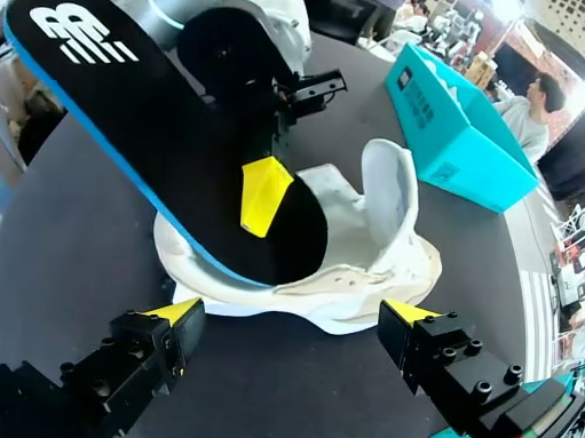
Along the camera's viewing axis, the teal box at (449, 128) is 29.9 cm out.
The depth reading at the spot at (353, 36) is 128.2 cm.
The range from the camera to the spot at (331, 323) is 20.7 cm.
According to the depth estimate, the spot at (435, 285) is 28.3 cm from the camera.
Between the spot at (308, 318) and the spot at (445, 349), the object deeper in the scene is the spot at (308, 318).
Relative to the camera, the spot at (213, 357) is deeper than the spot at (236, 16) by 8.0 cm.
